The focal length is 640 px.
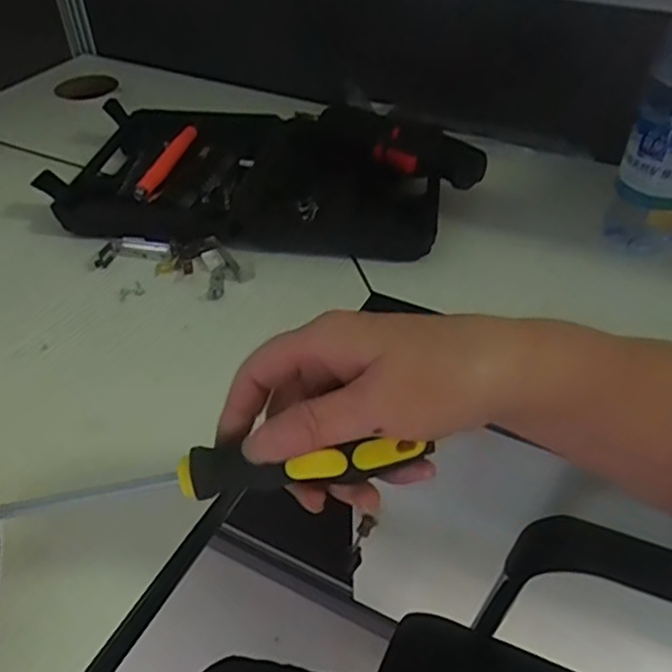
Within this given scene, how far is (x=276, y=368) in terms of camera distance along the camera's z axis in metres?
0.256

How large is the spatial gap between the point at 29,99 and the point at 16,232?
32.2 cm

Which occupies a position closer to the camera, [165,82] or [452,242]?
[452,242]

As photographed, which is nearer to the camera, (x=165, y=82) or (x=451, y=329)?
(x=451, y=329)

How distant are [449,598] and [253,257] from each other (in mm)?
564

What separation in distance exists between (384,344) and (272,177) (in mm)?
416

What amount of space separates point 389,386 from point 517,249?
0.403 m

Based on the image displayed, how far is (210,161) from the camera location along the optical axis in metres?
0.641

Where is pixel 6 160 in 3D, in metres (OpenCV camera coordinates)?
(-0.355, -0.188, 0.684)

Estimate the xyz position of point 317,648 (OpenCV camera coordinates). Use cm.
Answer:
(-3.1, 50.3, 102.2)

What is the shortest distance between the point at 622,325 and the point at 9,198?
611 millimetres

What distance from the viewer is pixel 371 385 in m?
0.230

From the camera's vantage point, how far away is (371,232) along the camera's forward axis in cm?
55.0

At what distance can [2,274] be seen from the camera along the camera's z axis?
0.534 m

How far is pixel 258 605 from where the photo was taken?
101.9 cm

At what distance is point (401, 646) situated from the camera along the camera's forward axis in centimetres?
59.6

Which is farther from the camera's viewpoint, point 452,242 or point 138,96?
point 138,96

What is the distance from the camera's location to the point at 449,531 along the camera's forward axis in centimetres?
74.5

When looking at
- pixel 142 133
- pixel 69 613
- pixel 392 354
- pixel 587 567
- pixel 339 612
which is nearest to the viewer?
pixel 392 354

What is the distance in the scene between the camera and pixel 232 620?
1.005 metres

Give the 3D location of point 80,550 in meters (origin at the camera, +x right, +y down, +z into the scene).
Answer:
(-0.138, 0.116, 0.343)

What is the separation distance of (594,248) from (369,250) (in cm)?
20.0

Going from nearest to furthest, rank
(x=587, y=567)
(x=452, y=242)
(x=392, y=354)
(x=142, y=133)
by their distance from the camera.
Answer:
(x=392, y=354)
(x=587, y=567)
(x=452, y=242)
(x=142, y=133)
